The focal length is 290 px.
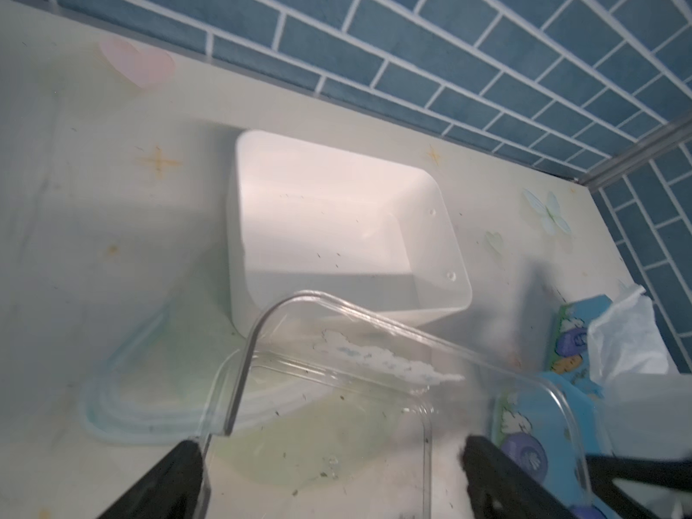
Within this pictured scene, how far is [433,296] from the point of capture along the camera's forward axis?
27.7cm

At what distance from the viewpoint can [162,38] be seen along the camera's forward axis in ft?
0.966

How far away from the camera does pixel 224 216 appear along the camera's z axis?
0.763 feet

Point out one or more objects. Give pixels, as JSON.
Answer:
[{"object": "blue-rimmed clear lid", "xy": [129, 405]}, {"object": "clear plastic container", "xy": [375, 386]}]

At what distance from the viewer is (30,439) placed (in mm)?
135

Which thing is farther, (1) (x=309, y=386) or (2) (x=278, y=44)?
(2) (x=278, y=44)

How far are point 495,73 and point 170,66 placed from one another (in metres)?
0.390

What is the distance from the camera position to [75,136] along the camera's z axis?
8.07 inches

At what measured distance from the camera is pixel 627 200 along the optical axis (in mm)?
653

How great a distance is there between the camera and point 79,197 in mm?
190

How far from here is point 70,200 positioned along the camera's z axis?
0.613ft

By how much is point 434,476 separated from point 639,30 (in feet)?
1.789

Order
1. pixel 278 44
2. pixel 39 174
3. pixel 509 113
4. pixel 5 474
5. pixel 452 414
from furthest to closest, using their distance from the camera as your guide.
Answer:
pixel 509 113, pixel 278 44, pixel 452 414, pixel 39 174, pixel 5 474

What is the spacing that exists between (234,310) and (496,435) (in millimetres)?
247

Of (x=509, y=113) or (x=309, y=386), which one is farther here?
(x=509, y=113)

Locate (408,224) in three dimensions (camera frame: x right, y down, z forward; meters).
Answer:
(0.064, -0.033, 0.309)

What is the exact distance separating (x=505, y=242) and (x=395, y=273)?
21.8cm

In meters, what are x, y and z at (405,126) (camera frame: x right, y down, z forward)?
(0.087, -0.186, 0.454)
